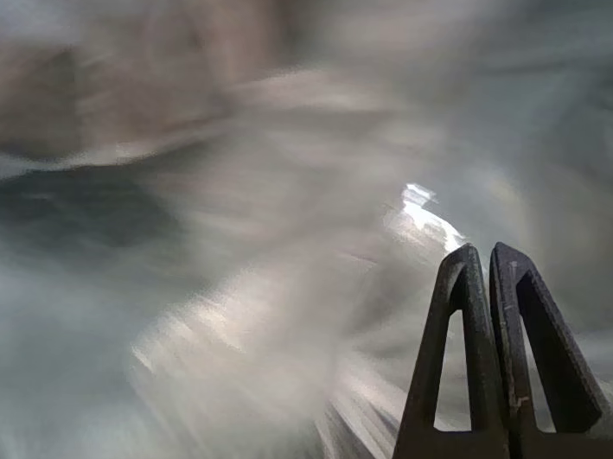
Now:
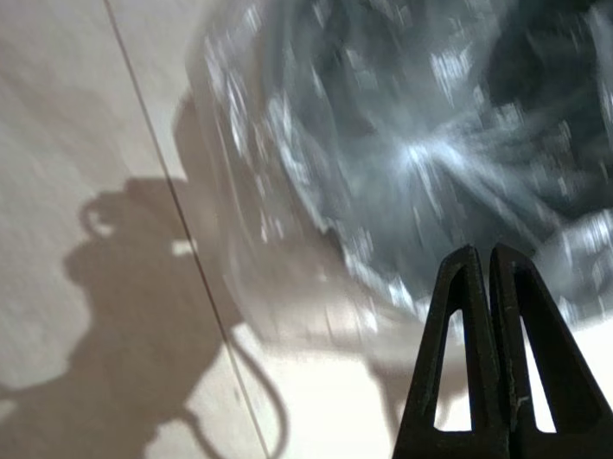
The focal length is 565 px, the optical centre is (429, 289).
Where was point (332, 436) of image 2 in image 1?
out of view
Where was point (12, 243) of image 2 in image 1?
out of view
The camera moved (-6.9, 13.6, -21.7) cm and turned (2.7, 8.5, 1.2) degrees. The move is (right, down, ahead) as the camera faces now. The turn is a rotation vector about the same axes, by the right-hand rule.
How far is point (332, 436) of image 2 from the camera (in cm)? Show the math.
Match in image 1: out of view, so can't triangulate
Estimated depth ~ 56.4 cm
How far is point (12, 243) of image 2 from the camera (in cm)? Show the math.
Match in image 1: out of view, so can't triangulate
Estimated depth ~ 48.6 cm
